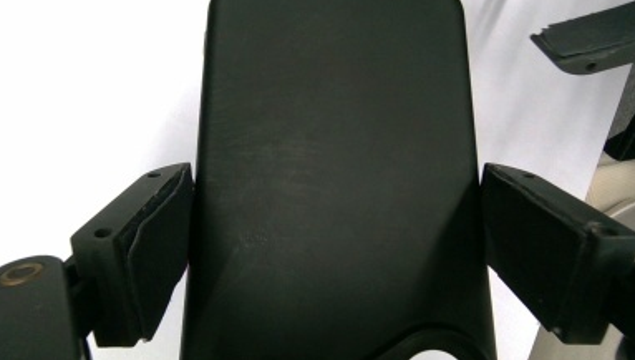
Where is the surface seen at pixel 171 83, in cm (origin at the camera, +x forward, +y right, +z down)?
(20.4, -8.4, -5.5)

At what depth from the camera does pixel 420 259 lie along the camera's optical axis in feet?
0.275

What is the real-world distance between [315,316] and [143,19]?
207mm

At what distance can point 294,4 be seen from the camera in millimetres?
95

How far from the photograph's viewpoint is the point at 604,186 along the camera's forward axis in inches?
11.91

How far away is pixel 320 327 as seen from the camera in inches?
3.11

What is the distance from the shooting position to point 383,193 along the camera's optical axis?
86 mm

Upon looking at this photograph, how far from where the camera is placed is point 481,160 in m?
0.220

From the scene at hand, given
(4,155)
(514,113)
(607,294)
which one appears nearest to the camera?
(607,294)

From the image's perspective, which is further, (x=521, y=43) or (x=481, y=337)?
(x=521, y=43)

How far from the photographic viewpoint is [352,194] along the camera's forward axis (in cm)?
8.6

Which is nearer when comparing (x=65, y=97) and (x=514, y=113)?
(x=65, y=97)

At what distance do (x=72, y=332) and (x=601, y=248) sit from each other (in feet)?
0.275

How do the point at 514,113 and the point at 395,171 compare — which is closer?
the point at 395,171

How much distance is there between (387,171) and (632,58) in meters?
0.103

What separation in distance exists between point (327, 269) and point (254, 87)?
0.158ft

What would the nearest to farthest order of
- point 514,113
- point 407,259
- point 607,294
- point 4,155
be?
1. point 607,294
2. point 407,259
3. point 4,155
4. point 514,113

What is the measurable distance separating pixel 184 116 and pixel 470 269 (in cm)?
17.0

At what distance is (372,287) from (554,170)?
201 mm

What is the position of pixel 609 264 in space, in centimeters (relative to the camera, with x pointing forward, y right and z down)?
(6.2, 5.0, 1.5)

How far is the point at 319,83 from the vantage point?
0.091 metres

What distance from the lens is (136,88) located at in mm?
201

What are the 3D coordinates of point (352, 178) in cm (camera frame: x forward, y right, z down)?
(8.7, 0.8, 0.0)
